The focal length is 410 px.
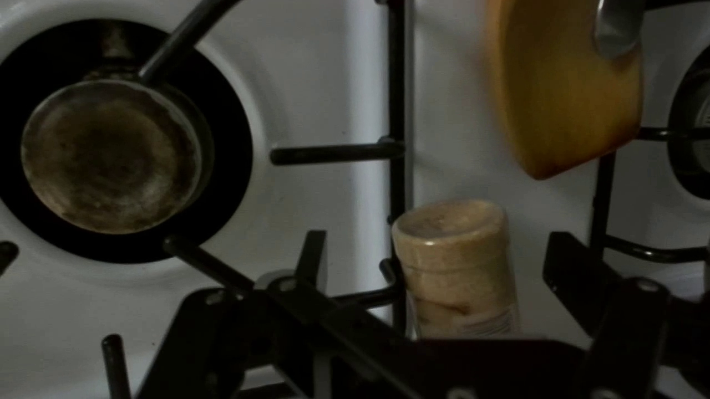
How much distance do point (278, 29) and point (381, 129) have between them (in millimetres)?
61

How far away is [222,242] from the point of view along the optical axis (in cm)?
18.8

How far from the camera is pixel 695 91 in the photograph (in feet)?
0.77

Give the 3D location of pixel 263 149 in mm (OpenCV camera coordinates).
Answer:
(-43, -23, 182)

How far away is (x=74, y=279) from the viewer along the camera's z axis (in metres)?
0.17

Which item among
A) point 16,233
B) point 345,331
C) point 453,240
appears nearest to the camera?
point 345,331

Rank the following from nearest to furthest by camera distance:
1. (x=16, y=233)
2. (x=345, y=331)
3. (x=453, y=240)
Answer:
1. (x=345, y=331)
2. (x=453, y=240)
3. (x=16, y=233)

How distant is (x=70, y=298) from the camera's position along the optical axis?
176 millimetres

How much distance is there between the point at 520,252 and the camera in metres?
0.20

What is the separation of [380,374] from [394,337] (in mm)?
12

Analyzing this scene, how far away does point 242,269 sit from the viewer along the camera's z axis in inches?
7.58

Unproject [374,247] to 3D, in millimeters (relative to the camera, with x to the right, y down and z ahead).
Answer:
(8, 23, 200)

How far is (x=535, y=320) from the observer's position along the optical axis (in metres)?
0.22

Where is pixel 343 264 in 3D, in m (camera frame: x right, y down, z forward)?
(-0.008, 0.032, 0.203)

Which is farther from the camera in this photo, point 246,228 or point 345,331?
point 246,228

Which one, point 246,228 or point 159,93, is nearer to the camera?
point 159,93

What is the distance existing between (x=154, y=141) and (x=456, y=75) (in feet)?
0.41

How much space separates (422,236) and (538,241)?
3.35 inches

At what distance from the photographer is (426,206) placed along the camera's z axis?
17.9 centimetres

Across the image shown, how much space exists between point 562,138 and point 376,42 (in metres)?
0.09

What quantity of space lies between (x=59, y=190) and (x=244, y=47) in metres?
0.09

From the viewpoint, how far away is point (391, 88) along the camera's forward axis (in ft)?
0.56

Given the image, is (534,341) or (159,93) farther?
(159,93)
